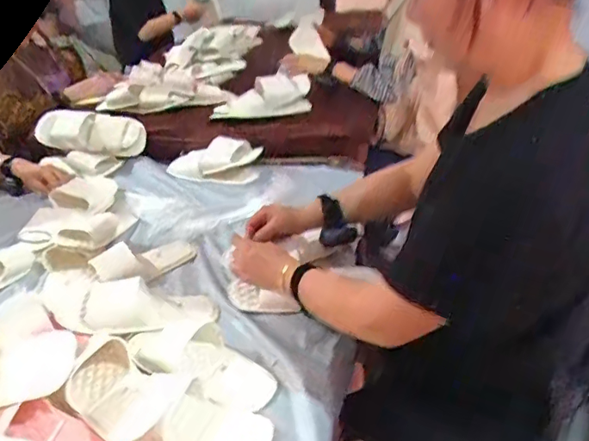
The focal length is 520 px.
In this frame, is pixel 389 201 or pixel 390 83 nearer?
pixel 389 201

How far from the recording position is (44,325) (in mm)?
693

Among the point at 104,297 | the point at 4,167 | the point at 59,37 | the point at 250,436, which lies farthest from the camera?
the point at 59,37

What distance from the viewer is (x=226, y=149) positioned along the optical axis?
1.192 meters

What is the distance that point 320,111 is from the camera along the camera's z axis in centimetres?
140.1

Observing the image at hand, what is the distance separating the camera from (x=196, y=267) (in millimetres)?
942

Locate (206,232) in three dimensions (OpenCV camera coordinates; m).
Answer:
(-0.175, 0.025, 1.042)

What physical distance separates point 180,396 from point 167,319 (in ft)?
0.514

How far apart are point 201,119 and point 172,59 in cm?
38.1

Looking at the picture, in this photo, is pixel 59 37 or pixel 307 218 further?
pixel 59 37

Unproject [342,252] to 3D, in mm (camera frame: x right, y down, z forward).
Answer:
(86, 58, 947)

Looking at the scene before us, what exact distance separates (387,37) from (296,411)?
105.9cm

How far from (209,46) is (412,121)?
2.354 ft

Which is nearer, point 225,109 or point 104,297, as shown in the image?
point 104,297

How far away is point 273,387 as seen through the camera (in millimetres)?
713

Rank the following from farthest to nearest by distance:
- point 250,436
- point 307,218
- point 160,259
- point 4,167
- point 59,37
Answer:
point 59,37 → point 4,167 → point 160,259 → point 307,218 → point 250,436

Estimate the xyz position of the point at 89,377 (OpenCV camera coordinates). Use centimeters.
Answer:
(-28.1, 21.6, 72.0)

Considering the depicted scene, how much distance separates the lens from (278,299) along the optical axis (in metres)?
0.841

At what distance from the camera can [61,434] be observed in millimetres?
642

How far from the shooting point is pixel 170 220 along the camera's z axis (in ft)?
3.460

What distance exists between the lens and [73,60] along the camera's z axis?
2.145 m

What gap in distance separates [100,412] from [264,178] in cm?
67.7

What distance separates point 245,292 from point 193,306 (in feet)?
0.294
